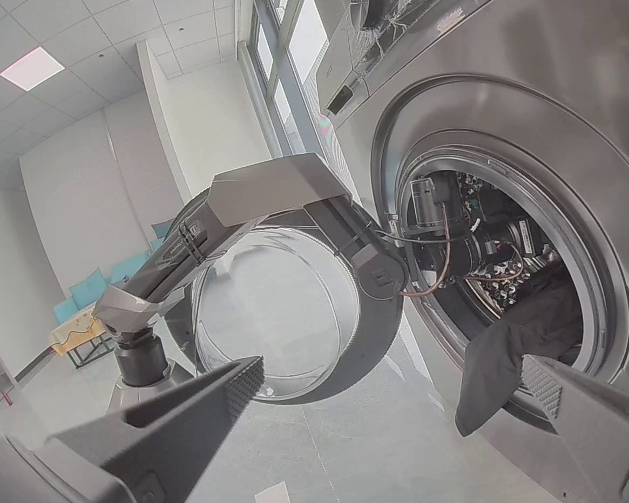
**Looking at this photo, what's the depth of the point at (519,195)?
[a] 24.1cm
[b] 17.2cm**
[b] 17.2cm

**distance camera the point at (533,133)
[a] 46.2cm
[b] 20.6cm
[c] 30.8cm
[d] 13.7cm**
[d] 13.7cm

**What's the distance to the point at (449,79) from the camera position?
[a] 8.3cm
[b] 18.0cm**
[b] 18.0cm

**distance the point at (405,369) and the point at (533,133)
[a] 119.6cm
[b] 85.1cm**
[b] 85.1cm

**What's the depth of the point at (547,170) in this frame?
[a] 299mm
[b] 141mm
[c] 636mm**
[b] 141mm

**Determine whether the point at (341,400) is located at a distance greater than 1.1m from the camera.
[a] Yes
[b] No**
[b] No

